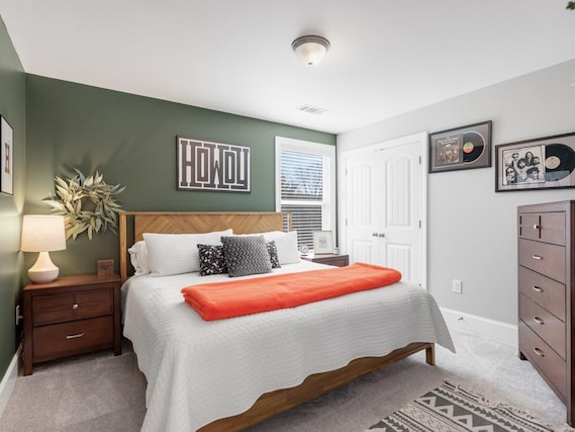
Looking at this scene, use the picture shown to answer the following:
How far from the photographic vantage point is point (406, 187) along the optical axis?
397 cm

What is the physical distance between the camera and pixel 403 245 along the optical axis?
401 centimetres

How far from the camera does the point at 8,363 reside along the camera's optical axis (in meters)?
2.24

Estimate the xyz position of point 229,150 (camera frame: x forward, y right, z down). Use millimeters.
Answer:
(3975, -693, -792)

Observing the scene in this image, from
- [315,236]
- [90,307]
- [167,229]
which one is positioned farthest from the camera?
[315,236]

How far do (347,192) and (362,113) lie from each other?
1.23 meters

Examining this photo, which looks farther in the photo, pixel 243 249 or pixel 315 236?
pixel 315 236

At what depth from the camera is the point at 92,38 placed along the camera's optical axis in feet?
7.69

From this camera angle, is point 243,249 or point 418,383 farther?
point 243,249

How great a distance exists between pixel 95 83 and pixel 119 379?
8.58ft

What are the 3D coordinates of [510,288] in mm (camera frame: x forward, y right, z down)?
(3018, 2070, 674)

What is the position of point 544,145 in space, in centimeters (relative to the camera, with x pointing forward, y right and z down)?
(277, 218, -60)

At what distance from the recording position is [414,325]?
2.37 metres

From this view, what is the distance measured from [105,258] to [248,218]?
1564mm

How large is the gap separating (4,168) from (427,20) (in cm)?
287

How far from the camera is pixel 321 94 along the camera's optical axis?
3.38 m

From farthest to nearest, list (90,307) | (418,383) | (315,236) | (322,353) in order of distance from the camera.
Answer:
(315,236), (90,307), (418,383), (322,353)

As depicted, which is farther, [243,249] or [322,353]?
[243,249]

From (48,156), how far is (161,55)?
4.74ft

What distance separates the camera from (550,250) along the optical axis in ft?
6.91

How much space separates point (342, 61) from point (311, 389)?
94.3 inches

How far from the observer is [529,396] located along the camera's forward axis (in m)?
2.11

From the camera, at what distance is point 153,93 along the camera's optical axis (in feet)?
11.1
